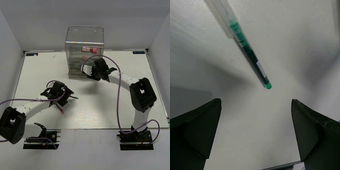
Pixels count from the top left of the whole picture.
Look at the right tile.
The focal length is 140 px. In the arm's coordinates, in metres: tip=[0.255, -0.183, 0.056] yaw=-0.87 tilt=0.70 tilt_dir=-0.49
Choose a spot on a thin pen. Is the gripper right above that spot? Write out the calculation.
Thin pen: at (249, 53)
Where the gripper would land: (235, 82)
Error right in the image: about 0.019 m
Error up in the image: about 0.038 m
Image right, in the arm's axes = (cos(yaw), sin(yaw)) = (cos(-0.87), sin(-0.87)) = (0.645, -0.764)
Image up, in the arm's axes = (-sin(yaw), cos(yaw)) = (0.764, 0.645)
Move = error right * image right + error up * image up = 0.019 * (0.645, -0.764) + 0.038 * (0.764, 0.645) = (0.041, 0.010) m
New position = tip + move = (0.255, -0.183) + (0.041, 0.010) = (0.296, -0.173) m
Distance to move = sqrt(0.041^2 + 0.010^2) = 0.042 m
Lined up (within 0.02 m)? 0.042 >= 0.02, so no
